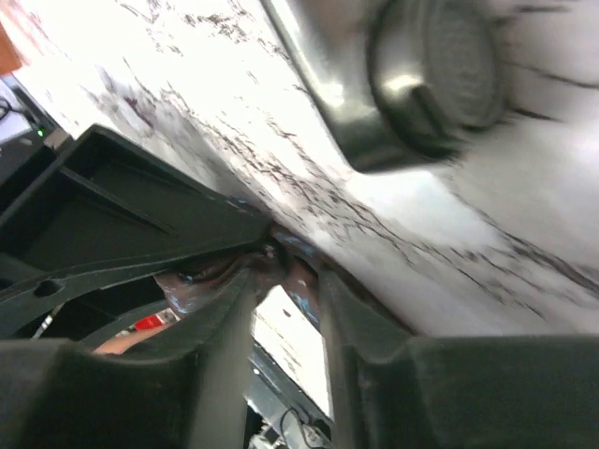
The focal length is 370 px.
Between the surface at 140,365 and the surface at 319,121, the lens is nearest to the surface at 140,365.
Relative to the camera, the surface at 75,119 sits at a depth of 0.35 m.
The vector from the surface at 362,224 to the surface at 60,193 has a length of 0.11 m.
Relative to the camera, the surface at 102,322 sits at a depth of 0.16 m.
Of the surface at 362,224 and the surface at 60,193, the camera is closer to the surface at 362,224.
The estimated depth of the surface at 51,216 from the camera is 0.14 m.
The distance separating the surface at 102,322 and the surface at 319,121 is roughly 0.13 m.
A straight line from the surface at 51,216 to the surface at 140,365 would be 0.12 m long.
